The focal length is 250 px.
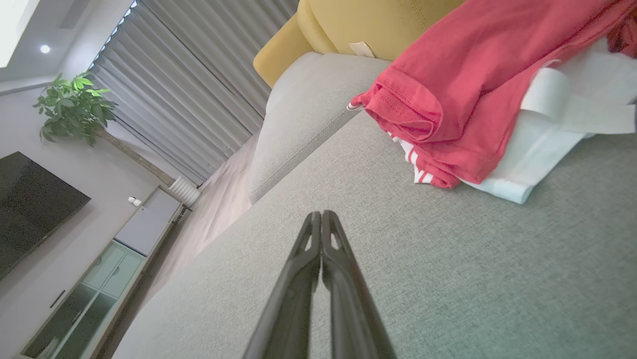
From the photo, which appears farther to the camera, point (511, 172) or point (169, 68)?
point (169, 68)

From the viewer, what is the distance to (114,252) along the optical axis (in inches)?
79.90

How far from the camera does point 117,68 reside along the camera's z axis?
317.9cm

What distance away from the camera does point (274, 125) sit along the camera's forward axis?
89.3 centimetres

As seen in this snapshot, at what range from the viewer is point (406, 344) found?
0.469 ft

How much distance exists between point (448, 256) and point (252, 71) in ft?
12.668

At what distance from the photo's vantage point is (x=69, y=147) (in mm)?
2650

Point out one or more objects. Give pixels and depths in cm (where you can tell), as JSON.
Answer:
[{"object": "green leafy potted plant", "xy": [74, 99], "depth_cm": 257.6}, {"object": "dark flat screen", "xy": [29, 209]}]

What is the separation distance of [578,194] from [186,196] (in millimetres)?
3707

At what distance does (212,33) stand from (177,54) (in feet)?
1.772

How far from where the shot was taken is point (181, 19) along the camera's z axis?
300.0 cm

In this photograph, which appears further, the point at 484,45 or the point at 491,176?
the point at 484,45

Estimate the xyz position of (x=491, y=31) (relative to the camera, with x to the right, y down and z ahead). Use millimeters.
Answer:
(134, -130, 183)

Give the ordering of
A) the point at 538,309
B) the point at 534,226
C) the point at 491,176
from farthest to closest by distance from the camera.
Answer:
the point at 491,176 > the point at 534,226 > the point at 538,309

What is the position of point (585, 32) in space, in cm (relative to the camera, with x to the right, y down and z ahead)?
(17.4, -10.9, 14.7)

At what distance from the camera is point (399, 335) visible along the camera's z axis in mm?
148

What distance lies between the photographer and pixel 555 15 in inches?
6.41
